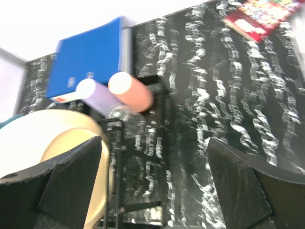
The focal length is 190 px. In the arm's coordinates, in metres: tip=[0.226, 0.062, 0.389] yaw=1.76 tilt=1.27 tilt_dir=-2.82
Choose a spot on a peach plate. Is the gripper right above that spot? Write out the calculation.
Peach plate: pixel (61, 148)
Where the gripper would land: (209, 173)
Gap right in the picture ≈ -0.147 m
Gap up in the picture ≈ 0.014 m
Picture right, in the arm's axes = (cos(yaw), sin(yaw)) = (cos(1.76), sin(1.76)) = (-0.188, 0.982)
Picture up, in the arm's axes = (-sin(yaw), cos(yaw)) = (-0.982, -0.188)
Move = gap right × picture right + gap up × picture up = -0.147 × (-0.188, 0.982) + 0.014 × (-0.982, -0.188) = (0.014, -0.147) m
New position = tip + move = (0.226, 0.062) + (0.014, -0.147) = (0.240, -0.085) m
Distance to move = √(0.014² + (-0.147)²) = 0.148 m
Lined up (within 0.02 m)? 0.148 ≥ 0.02, so no
